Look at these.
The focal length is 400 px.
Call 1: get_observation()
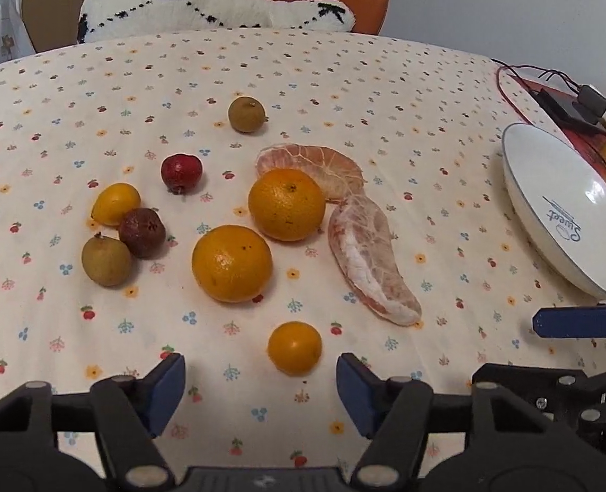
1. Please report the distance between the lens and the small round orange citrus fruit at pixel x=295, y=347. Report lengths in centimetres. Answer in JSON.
{"value_cm": 17.5}
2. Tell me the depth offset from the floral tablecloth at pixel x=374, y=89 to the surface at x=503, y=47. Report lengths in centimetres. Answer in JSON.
{"value_cm": 59.3}
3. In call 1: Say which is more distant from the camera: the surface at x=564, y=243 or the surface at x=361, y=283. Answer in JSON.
{"value": "surface at x=564, y=243"}
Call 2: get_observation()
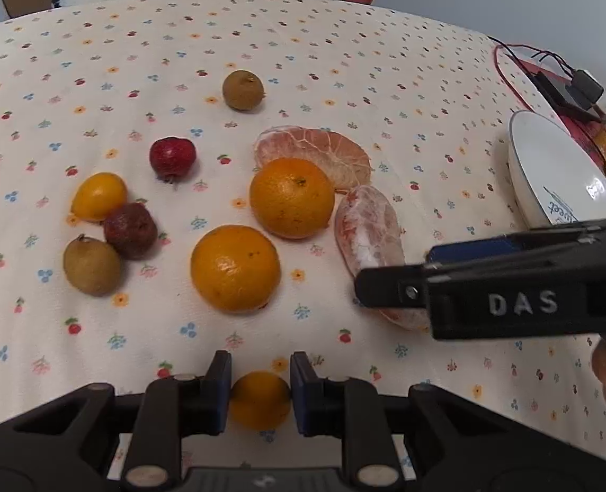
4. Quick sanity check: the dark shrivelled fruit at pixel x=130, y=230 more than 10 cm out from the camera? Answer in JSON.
{"value": true}
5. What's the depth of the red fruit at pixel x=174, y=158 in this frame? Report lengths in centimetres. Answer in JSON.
{"value_cm": 19.1}
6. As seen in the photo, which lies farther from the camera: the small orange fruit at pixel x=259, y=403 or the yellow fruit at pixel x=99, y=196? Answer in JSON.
{"value": "yellow fruit"}
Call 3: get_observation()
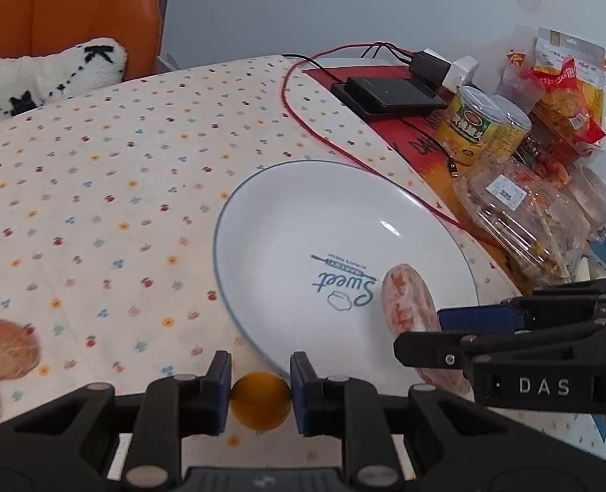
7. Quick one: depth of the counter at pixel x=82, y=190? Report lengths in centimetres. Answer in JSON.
{"value_cm": 28.3}
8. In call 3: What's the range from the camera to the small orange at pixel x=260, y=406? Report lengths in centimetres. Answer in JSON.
{"value_cm": 13.1}
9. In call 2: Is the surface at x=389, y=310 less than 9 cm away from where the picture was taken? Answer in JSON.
{"value": false}
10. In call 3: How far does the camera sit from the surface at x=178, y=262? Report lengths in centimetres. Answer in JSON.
{"value_cm": 27.0}
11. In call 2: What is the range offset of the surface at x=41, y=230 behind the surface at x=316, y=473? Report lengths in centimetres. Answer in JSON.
{"value_cm": 10.5}
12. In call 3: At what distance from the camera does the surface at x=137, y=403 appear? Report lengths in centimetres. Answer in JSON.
{"value_cm": 8.7}
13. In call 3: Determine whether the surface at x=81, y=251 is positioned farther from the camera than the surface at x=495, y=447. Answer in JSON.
{"value": true}
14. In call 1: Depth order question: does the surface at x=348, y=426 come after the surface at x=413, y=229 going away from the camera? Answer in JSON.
{"value": false}
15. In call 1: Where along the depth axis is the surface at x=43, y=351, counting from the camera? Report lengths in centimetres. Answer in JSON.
{"value_cm": 15.5}
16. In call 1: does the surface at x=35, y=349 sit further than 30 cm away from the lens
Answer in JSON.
{"value": false}
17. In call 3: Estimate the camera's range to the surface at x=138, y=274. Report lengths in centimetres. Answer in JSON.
{"value_cm": 25.4}
